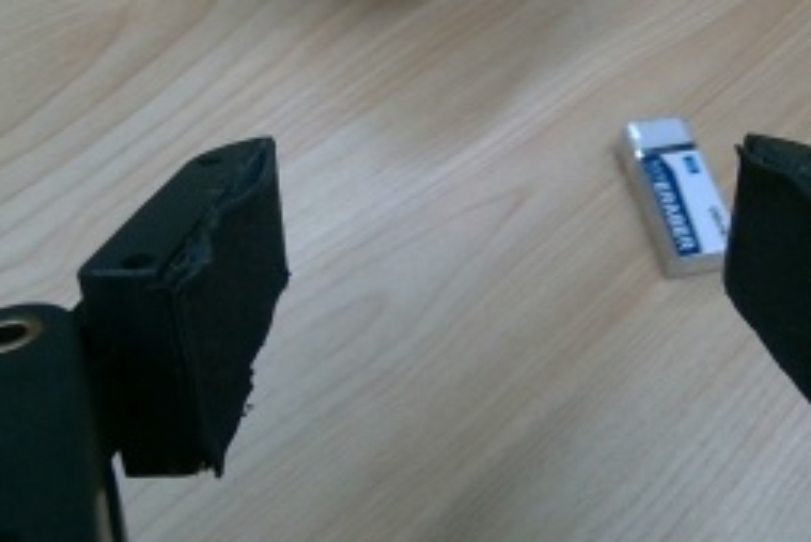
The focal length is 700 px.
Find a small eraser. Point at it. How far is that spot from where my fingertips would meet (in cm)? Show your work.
Where the fingertips would meet: pixel (524, 214), depth ~ 11.2 cm
Small eraser: pixel (674, 194), depth ~ 18.1 cm
Forward = object depth - fingertip depth = 18.1 - 11.2 = 6.9 cm
Right of the fingertips ~ 4.5 cm
Down from the fingertips ~ -0.4 cm
Total distance = sqrt(forward**2 + right**2 + down**2) = sqrt(6.9**2 + 4.5**2 + (-0.4)**2) = 8.2 cm
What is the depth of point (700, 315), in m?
0.173
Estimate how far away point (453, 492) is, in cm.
14.8
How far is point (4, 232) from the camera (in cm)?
17.6
